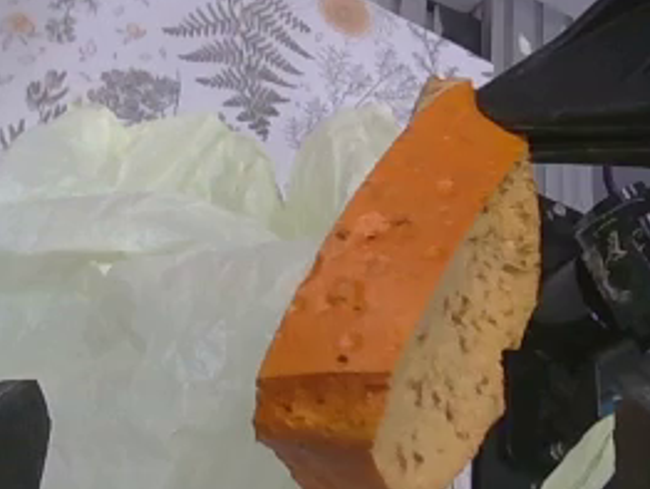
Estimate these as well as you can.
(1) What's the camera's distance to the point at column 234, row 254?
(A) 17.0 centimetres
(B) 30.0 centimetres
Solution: B
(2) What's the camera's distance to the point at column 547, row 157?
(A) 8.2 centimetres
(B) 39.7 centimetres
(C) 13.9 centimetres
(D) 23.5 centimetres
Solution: D
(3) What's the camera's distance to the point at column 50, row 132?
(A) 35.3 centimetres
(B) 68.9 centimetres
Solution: A
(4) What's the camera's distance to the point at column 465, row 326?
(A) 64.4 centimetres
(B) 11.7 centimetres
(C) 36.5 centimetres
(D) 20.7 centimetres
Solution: D
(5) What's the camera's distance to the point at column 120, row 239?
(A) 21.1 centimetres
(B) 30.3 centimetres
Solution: B
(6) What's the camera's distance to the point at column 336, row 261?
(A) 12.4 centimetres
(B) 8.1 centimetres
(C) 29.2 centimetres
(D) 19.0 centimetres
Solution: D
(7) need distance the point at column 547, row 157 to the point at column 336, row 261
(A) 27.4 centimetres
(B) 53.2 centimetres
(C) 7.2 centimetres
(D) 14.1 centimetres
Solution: C
